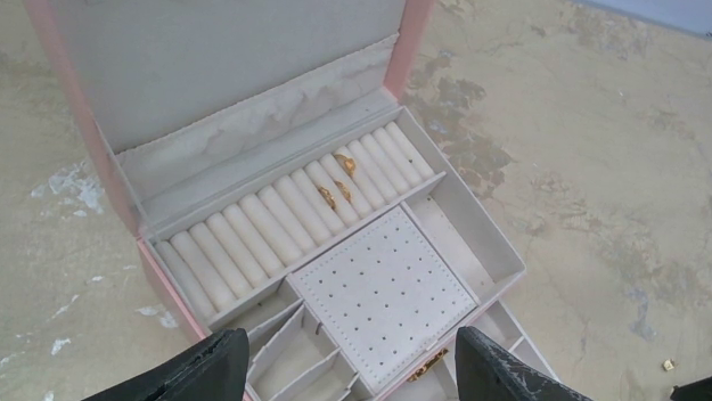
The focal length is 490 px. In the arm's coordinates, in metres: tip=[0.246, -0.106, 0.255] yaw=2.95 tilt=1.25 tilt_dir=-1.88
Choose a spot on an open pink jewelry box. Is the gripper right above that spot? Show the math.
Open pink jewelry box: at (227, 59)
Spot straight below the gripper: (269, 399)
Offset right in the image ≈ -0.050 m
Offset up in the image ≈ 0.164 m
Image right, in the arm's axes = (cos(yaw), sin(yaw)) = (cos(2.95), sin(2.95)) = (-0.982, 0.190)
Image up, in the arm's axes = (-sin(yaw), cos(yaw)) = (-0.190, -0.982)
Move = offset right × image right + offset up × image up = -0.050 × (-0.982, 0.190) + 0.164 × (-0.190, -0.982) = (0.018, -0.171) m
Target = tip + move = (0.246, -0.106) + (0.018, -0.171) = (0.264, -0.277) m
Distance to move = √(0.018² + (-0.171)²) = 0.172 m
Lined up (within 0.02 m)? 0.172 ≥ 0.02, so no
